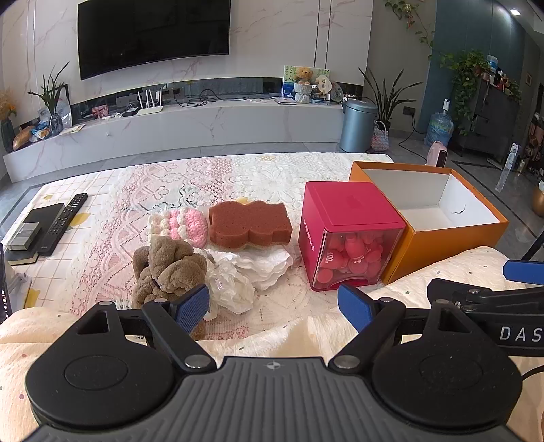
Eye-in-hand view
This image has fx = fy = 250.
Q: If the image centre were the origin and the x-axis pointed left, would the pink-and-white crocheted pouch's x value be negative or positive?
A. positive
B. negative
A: A
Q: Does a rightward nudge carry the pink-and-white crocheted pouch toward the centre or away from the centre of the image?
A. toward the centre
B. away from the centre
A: A
